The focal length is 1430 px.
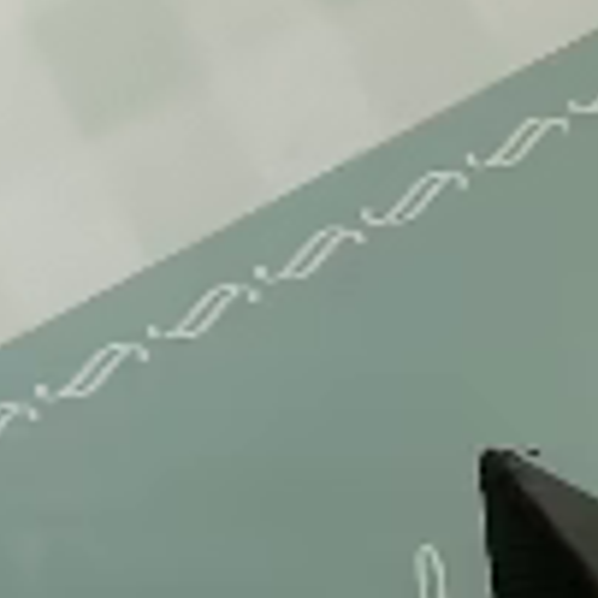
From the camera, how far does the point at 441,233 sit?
41.6 centimetres

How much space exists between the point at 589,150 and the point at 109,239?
0.14 m

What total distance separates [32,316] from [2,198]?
34 millimetres

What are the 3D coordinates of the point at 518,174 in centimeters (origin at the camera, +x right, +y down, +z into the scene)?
(6.4, -3.7, 42.1)

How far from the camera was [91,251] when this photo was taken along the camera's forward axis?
0.40 m

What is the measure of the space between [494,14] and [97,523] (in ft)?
0.61

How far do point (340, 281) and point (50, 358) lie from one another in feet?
0.28

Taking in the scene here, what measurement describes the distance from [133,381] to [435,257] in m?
0.09

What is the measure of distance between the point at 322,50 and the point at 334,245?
0.06 metres

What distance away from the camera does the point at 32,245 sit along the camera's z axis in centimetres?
39.6

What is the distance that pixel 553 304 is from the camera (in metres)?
0.42

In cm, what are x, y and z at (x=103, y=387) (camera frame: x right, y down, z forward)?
(-5.5, 2.5, 39.7)

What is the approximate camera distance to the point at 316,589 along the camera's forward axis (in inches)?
15.93

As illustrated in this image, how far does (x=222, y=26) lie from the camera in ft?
1.34

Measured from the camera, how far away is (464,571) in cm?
41.2

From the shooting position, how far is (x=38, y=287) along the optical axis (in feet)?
1.30

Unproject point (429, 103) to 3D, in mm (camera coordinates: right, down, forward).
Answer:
(38, -57, 418)

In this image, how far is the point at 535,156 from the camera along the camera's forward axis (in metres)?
0.42
